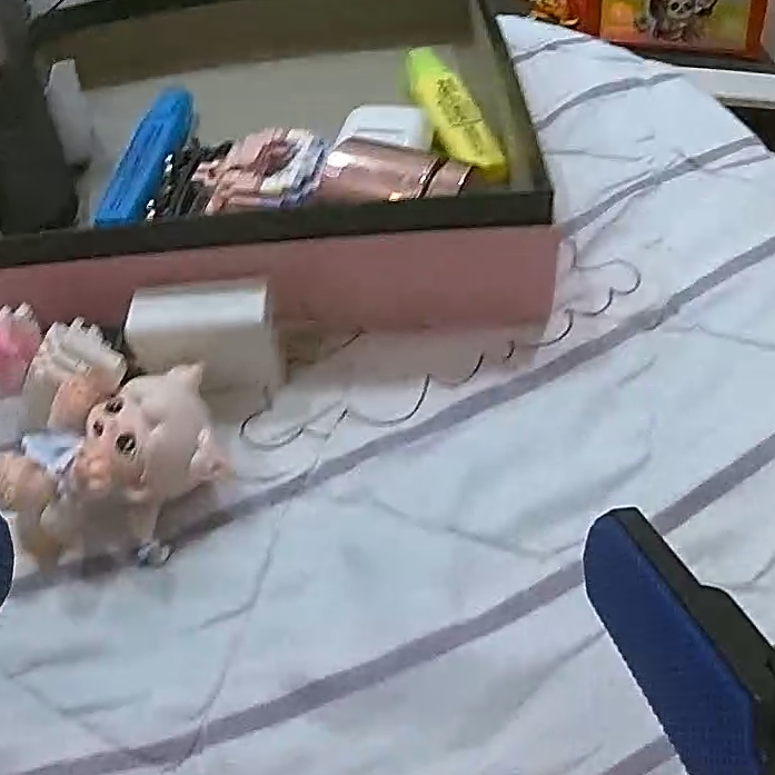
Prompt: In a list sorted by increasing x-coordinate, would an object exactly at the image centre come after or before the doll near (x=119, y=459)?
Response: after

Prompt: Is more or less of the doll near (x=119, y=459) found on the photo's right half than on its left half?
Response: less

